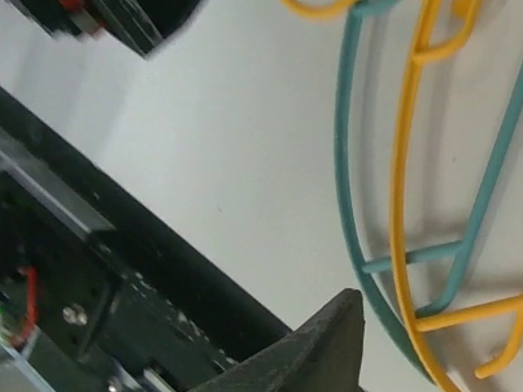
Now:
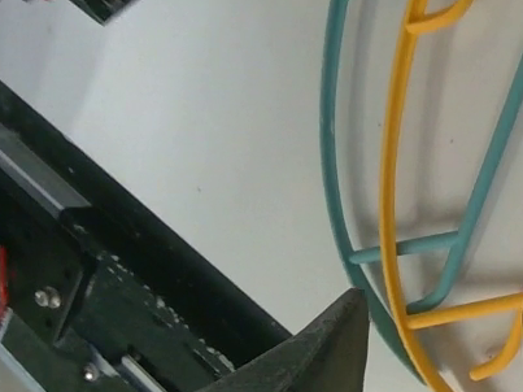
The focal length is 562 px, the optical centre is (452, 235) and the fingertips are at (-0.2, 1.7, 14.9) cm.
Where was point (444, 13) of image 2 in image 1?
[446, 45]
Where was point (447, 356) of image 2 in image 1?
[453, 357]
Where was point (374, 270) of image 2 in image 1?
[384, 279]
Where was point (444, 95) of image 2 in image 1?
[447, 117]
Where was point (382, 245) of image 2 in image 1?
[392, 254]
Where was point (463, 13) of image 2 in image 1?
[463, 44]
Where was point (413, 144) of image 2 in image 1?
[419, 162]
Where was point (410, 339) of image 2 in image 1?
[419, 342]
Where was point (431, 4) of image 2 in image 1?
[434, 37]
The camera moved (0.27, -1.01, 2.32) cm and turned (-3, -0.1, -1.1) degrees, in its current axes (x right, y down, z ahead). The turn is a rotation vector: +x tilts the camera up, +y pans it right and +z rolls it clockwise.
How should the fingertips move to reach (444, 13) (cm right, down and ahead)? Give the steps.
Match in image 1: (446, 45)
Lens distortion: small
Without the rotation = (446, 45) rotated by (3, 0.1, 1.1) degrees = (451, 12)
Parallax in x = 451 - 444 = 7 px, too small to triangulate
Depth: about 23.7 cm
Right of the camera = (x - centre x) * depth / focal length = (444 - 452) * 23.7 / 562 = -0.3 cm
Down from the camera = (y - centre y) * depth / focal length = (13 - 235) * 23.7 / 562 = -9.4 cm
Offset = (right, down, depth) - fingertips = (-0.3, -9.4, 23.7) - (-0.2, 1.7, 14.9) = (-0.1, -11.1, 8.8) cm
Would closing now pinch that exact spot? no
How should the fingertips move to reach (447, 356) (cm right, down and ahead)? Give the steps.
Match in image 1: (453, 357)
Lens distortion: small
Without the rotation = (453, 357) rotated by (3, 0.1, 1.1) degrees = (452, 327)
Parallax in y = 327 - 356 = -29 px
Pixels from centre = 327 - 235 = 92 px
Depth = (focal length * move down - pixels from centre * move ahead) / parallax = (562 * (-1.01) - 92 * 2.32) / (-29) = (-567.62 - 213.44) / (-29) = -781.06 / (-29) = 26.9 cm
Right of the camera = (x - centre x) * depth / focal length = (447 - 452) * 26.9 / 562 = -0.2 cm
Down from the camera = (y - centre y) * depth / focal length = (356 - 235) * 26.9 / 562 = 5.8 cm
Offset = (right, down, depth) - fingertips = (-0.2, 5.8, 26.9) - (-0.2, 1.7, 14.9) = (0.0, 4.1, 12.0) cm
Would closing now pinch that exact spot? no
